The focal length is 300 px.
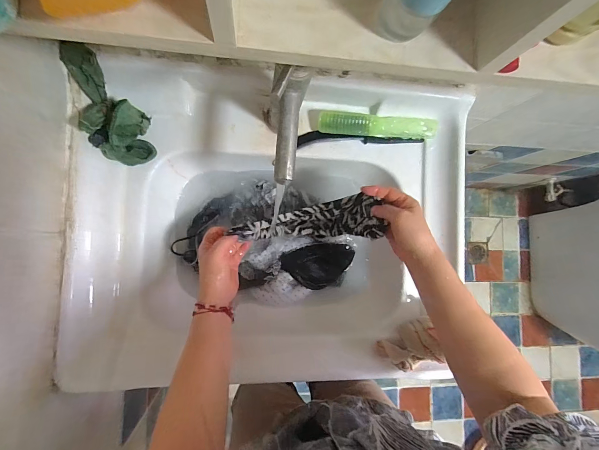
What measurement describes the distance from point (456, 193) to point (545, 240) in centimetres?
117.7

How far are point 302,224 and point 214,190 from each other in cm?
17.5

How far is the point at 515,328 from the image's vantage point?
139.0cm

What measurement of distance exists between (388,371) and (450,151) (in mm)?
375

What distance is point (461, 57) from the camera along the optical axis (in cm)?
25.8

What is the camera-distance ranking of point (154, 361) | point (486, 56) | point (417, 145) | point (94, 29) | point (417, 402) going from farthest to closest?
point (417, 402) → point (417, 145) → point (154, 361) → point (486, 56) → point (94, 29)

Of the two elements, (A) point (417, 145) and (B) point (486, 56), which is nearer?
(B) point (486, 56)

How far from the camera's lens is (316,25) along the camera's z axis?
0.799 ft

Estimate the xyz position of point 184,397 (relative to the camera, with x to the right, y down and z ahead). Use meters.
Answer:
(-0.135, 0.202, 0.353)

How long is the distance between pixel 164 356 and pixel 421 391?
1.243 metres

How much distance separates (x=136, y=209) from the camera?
18.47 inches

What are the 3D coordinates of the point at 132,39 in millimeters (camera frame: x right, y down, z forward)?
(-129, -144, 234)

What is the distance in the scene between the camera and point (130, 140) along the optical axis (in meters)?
0.442

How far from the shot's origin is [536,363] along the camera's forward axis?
140.8 centimetres

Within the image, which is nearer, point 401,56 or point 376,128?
point 401,56

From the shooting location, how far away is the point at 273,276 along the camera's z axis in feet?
1.797

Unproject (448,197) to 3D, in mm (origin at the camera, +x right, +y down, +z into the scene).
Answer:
(251, -46, 509)

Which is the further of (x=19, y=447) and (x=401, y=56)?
(x=19, y=447)

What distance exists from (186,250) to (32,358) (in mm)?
245

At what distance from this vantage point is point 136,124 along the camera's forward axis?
431mm

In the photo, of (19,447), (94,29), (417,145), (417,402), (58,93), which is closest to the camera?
(94,29)

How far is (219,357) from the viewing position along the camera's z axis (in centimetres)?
39.8

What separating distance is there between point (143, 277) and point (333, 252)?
1.082 feet
